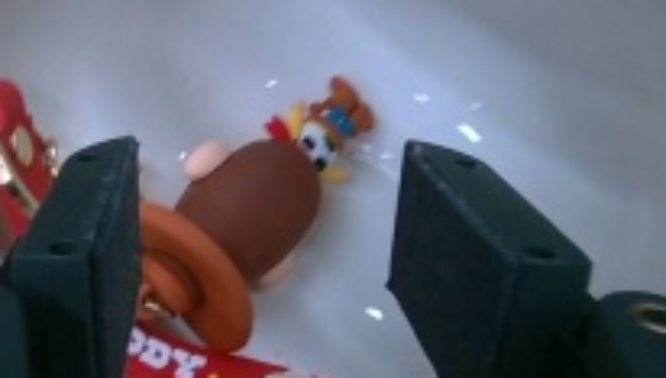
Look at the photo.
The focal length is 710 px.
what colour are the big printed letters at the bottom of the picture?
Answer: white
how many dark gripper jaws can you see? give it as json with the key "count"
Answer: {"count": 2}
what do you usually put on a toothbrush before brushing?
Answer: toothpaste
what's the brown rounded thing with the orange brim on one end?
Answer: it looks like a potato-shaped toy character wearing a hat.
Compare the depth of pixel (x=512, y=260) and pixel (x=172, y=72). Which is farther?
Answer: pixel (x=172, y=72)
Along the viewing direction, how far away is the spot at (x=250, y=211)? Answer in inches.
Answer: 5.7
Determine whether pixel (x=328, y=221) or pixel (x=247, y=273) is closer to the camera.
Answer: pixel (x=247, y=273)
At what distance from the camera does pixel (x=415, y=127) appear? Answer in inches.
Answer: 6.9
